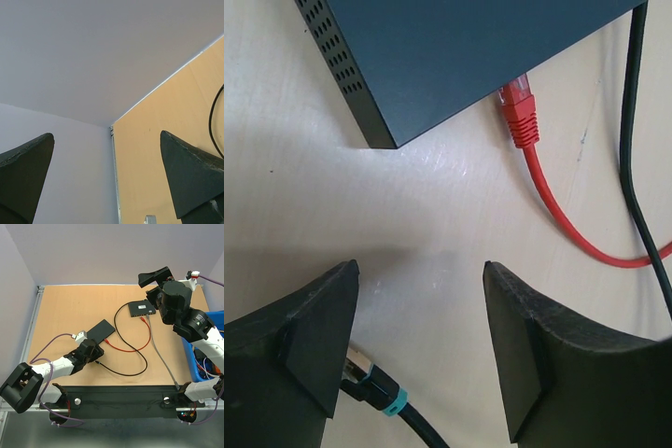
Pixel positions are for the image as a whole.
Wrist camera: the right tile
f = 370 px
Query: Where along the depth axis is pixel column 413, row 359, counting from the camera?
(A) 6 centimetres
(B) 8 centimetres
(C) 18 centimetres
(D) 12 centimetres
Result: (C) 18 centimetres
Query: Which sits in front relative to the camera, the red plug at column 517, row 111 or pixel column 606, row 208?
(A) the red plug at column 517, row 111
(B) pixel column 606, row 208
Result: (A) the red plug at column 517, row 111
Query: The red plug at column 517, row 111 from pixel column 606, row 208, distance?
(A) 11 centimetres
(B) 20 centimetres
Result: (A) 11 centimetres
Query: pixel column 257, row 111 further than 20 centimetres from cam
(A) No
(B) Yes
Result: (A) No
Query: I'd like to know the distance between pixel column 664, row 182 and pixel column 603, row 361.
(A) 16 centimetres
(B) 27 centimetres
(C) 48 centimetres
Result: (B) 27 centimetres
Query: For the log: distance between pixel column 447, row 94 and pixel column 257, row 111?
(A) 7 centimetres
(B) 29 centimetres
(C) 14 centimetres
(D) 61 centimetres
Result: (A) 7 centimetres
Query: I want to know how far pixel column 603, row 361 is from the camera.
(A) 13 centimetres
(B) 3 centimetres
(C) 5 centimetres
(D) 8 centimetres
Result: (C) 5 centimetres
